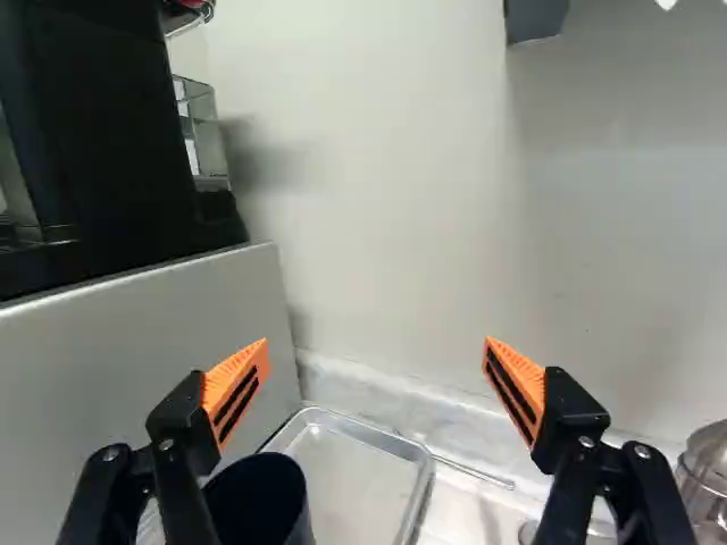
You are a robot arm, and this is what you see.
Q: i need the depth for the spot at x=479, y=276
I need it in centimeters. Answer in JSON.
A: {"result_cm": 34.3}
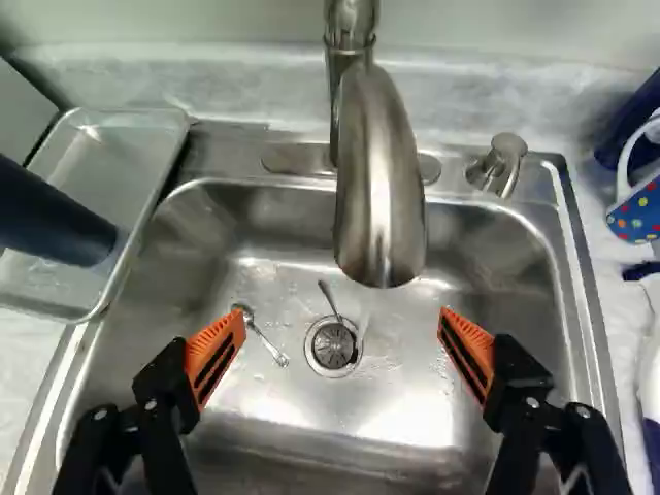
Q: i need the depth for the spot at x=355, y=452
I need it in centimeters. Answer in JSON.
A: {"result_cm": 39.9}
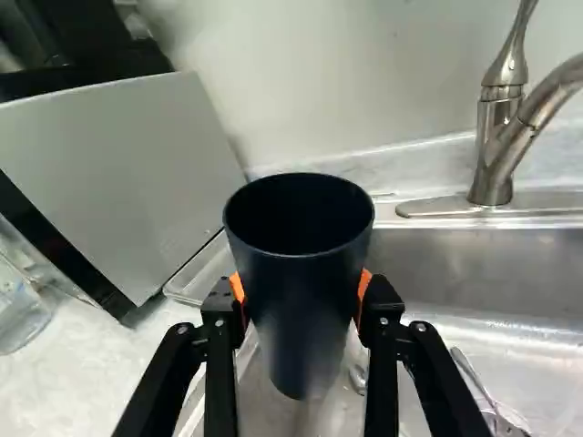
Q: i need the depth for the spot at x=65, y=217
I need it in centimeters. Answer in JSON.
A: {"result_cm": 26.1}
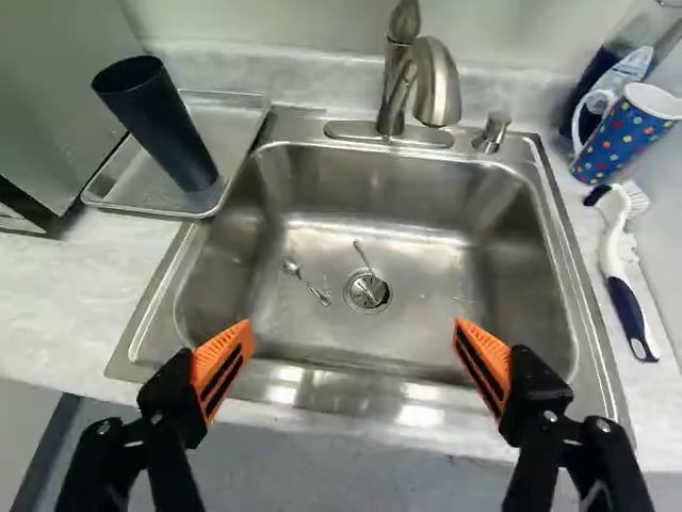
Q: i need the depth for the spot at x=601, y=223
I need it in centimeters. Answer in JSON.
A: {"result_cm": 41.3}
